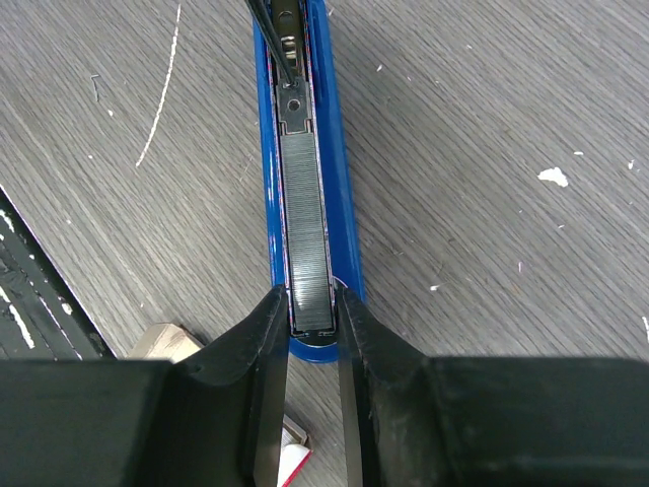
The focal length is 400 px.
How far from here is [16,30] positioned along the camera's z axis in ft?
0.67

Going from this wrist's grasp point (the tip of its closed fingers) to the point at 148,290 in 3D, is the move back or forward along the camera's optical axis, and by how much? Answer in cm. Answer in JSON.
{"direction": "forward", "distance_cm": 2.9}

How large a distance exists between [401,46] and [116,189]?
143 mm

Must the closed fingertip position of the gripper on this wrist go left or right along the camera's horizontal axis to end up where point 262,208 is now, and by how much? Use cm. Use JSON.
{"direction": "left", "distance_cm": 2.2}

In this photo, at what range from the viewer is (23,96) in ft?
0.65

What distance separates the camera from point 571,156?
153 mm

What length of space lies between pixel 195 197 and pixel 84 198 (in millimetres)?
57

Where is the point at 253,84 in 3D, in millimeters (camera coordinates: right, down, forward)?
(-30, -73, 178)

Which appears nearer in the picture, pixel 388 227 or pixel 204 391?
pixel 204 391

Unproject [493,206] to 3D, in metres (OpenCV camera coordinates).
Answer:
(0.069, -0.016, 0.156)

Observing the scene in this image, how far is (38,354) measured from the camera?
0.606 feet

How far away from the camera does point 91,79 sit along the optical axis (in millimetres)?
193

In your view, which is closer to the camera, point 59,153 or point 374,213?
point 374,213

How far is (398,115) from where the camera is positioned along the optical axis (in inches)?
6.52

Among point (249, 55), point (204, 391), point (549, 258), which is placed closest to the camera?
point (204, 391)

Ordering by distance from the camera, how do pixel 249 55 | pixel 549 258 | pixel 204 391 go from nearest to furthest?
pixel 204 391 → pixel 549 258 → pixel 249 55

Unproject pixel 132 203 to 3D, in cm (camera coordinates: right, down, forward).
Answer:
(-8.6, -2.1, 18.4)

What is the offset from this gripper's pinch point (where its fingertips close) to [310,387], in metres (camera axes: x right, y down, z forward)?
(-0.001, 0.039, 0.013)

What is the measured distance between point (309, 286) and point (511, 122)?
0.10 meters

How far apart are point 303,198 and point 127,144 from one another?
0.10 m

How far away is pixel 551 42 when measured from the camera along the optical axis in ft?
0.52

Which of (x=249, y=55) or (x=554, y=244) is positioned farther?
(x=249, y=55)

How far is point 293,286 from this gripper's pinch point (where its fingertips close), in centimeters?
1.6

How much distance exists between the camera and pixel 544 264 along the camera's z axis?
15.1 cm

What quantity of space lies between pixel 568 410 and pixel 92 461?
3.7 cm

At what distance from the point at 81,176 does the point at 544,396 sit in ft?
0.69

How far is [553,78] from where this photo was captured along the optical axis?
15.6cm
